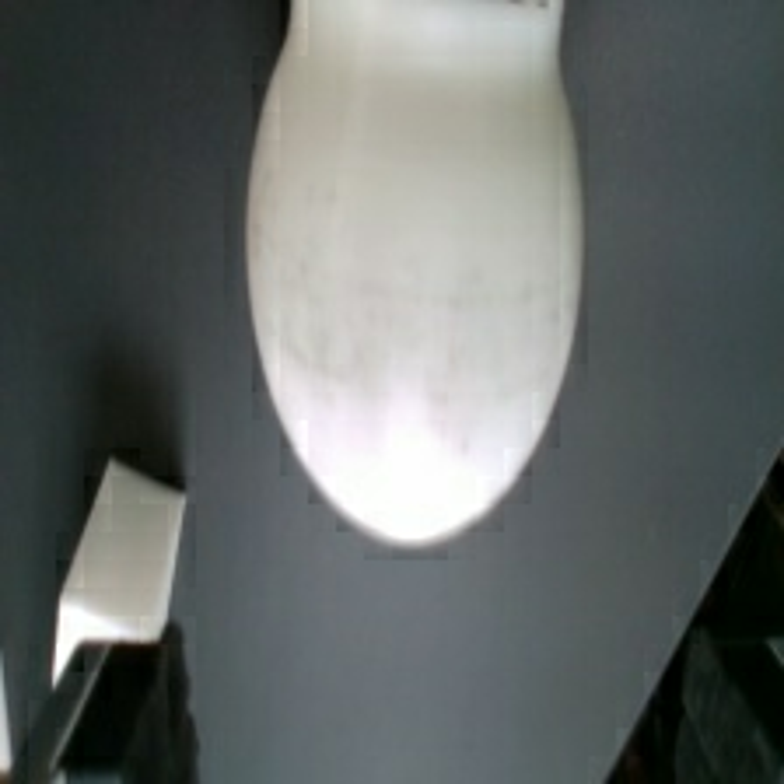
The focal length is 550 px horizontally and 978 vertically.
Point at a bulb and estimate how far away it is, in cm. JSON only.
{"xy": [414, 211], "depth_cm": 7.8}
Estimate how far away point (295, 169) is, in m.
0.083
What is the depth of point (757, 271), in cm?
14.6
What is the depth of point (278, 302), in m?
0.085
